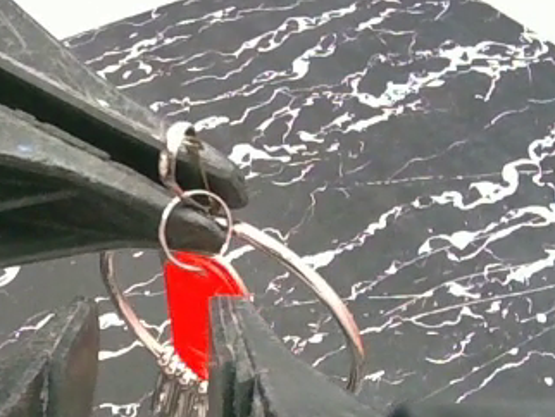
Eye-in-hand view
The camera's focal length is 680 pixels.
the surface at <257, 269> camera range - 49.7 cm
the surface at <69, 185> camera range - 15.2 cm
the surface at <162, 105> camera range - 62.7 cm
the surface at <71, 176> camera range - 14.6 cm
